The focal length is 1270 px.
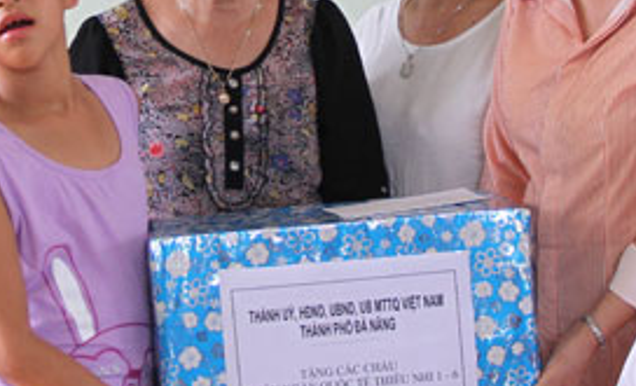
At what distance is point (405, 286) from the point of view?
4.77ft

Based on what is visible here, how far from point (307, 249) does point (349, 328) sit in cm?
10

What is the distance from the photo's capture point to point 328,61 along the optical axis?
1725 mm

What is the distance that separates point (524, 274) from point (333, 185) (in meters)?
0.33

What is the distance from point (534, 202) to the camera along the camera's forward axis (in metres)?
1.69

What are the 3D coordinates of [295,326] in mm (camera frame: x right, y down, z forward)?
(-26, 149, 1445)

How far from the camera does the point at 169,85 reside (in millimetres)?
1676

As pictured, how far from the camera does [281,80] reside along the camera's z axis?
1697mm

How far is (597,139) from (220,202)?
1.59 ft

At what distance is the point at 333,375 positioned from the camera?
1.46 meters

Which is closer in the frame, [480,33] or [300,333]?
[300,333]

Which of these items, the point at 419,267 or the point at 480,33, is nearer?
the point at 419,267

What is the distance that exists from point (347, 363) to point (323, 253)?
13cm

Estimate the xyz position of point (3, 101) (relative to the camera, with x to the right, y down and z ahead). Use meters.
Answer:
(-0.36, -0.10, 1.43)

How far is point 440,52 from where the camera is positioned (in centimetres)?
191

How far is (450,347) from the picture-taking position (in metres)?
1.48

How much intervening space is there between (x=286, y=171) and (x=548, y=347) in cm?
40

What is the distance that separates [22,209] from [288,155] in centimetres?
43

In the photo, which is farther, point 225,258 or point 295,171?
point 295,171

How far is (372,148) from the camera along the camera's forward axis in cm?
173

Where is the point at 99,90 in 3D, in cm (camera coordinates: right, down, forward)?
(-26, -12, 152)
